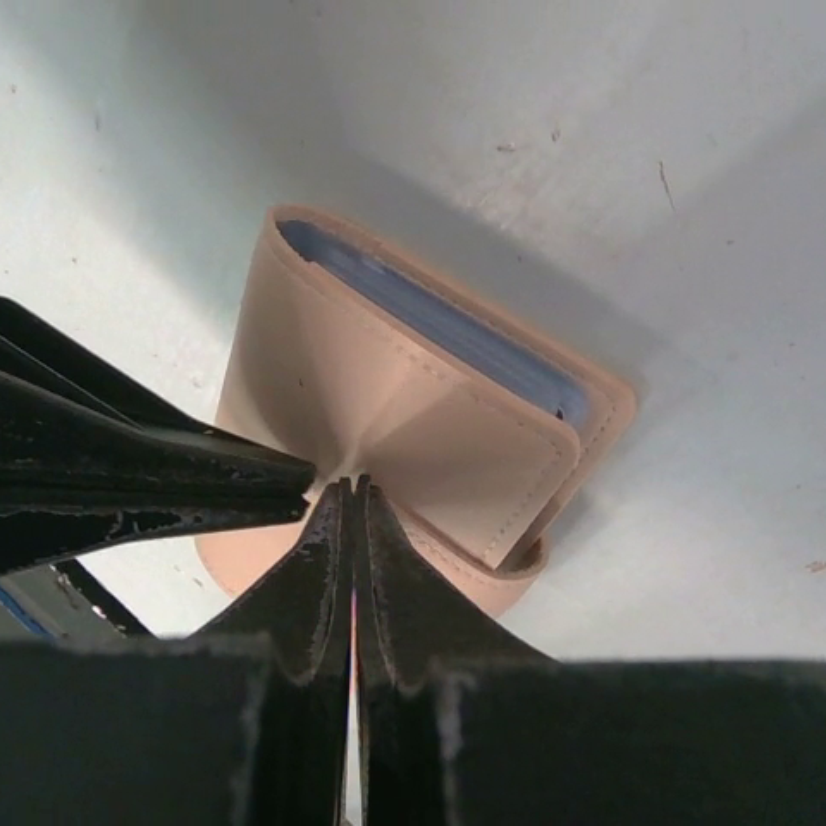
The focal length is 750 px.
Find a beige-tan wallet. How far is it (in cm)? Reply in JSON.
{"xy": [394, 382], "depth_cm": 13.4}
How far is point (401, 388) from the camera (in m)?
0.133
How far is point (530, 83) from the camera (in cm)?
11.8
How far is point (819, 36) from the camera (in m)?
0.097
